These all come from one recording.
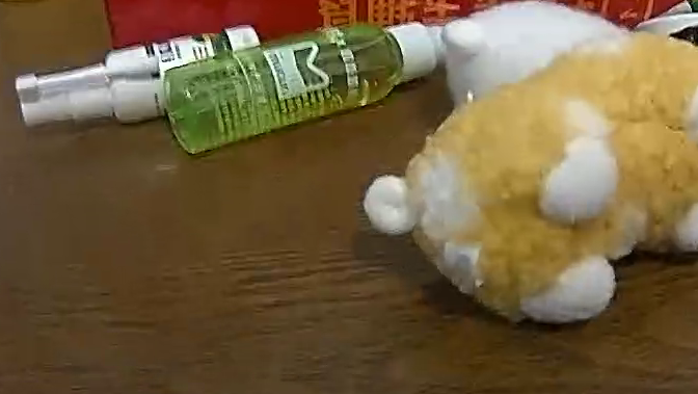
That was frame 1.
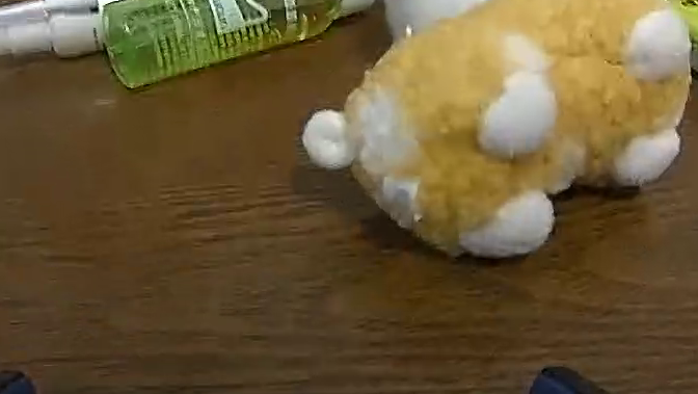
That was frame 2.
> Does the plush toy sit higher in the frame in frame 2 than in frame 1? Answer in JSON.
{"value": "yes"}
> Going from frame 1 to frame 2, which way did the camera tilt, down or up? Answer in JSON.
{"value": "down"}
